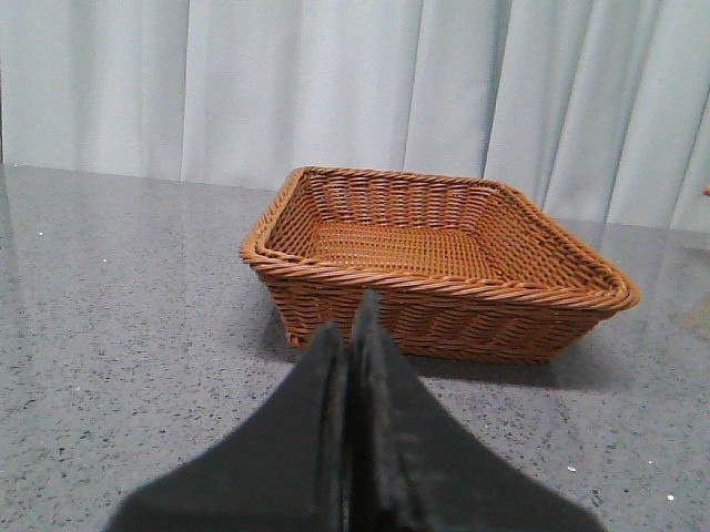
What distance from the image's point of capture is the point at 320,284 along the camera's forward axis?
30.6cm

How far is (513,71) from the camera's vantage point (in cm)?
73.0

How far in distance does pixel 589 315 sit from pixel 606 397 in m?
0.059

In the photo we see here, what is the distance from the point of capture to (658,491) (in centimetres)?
25.5

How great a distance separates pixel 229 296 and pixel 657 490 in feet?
0.982

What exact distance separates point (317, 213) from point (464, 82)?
0.985ft

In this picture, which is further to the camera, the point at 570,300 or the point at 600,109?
the point at 600,109

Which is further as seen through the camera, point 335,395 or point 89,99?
point 89,99

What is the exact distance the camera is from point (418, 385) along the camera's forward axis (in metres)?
0.091

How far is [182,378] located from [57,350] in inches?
3.19

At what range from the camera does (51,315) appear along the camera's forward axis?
36.5 cm

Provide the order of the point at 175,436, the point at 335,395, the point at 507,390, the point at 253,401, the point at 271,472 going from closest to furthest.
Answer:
the point at 271,472 < the point at 335,395 < the point at 175,436 < the point at 253,401 < the point at 507,390

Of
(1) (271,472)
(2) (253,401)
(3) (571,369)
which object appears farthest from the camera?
(3) (571,369)

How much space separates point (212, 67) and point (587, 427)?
639 millimetres

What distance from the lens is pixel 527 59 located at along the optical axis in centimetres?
72.7

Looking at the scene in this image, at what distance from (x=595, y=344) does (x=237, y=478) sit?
0.391 metres

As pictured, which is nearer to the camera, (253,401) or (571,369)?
(253,401)

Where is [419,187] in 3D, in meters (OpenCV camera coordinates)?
(0.072, -0.061, 0.615)

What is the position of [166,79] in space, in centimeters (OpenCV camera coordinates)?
(-25.6, -22.0, 74.1)

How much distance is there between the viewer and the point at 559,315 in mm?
311

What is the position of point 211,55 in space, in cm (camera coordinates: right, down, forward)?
(-19.4, -24.9, 73.3)

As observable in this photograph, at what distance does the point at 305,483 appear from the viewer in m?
0.061

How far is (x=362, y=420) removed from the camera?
0.307ft
